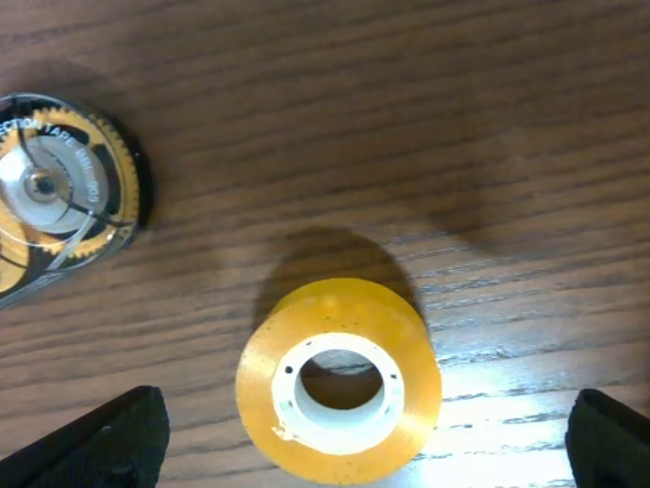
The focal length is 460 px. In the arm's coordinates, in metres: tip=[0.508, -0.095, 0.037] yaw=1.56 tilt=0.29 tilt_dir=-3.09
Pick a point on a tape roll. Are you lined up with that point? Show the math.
Tape roll: at (337, 446)
Going straight down, the gripper lands at: (362, 364)
Error right in the picture ≈ -0.006 m
Error up in the picture ≈ -0.024 m
Picture right, in the arm's axes = (cos(yaw), sin(yaw)) = (cos(1.56), sin(1.56)) = (0.011, 1.000)
Picture up, in the arm's axes = (-sin(yaw), cos(yaw)) = (-1.000, 0.011)
Move = error right · picture right + error up · picture up = -0.006 · (0.011, 1.000) + (-0.024) · (-1.000, 0.011) = (0.024, -0.006) m
Goal = tip + move = (0.508, -0.095) + (0.024, -0.006) = (0.532, -0.101) m
Distance to move = √(0.024² + (-0.006)²) = 0.025 m
Lined up (within 0.02 m)? 0.025 ≥ 0.02, so no
